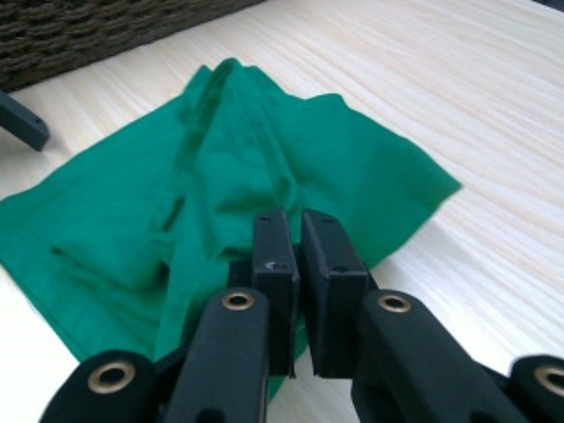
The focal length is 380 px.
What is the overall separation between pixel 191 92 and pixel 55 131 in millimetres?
98

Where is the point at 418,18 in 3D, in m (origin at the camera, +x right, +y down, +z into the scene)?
(0.126, -0.179, 0.363)

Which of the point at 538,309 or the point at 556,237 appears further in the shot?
the point at 556,237

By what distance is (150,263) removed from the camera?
184 millimetres

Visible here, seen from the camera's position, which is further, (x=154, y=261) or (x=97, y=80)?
(x=97, y=80)

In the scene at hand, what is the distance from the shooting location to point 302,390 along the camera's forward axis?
6.37 inches

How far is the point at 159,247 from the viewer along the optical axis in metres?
0.19

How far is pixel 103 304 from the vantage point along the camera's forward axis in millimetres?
179

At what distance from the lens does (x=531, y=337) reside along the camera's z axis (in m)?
0.18

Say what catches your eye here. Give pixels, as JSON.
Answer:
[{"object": "green cloth", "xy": [235, 159]}]

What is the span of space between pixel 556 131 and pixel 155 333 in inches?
11.23

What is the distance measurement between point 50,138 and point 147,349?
0.558 feet

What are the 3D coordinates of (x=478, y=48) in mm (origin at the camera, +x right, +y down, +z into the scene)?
(165, -138, 334)

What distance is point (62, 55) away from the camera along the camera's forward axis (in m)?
0.28

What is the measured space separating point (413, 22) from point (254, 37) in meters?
0.15

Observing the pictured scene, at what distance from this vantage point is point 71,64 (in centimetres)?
29.1

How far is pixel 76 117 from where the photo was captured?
0.26m

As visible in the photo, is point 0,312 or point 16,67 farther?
point 16,67
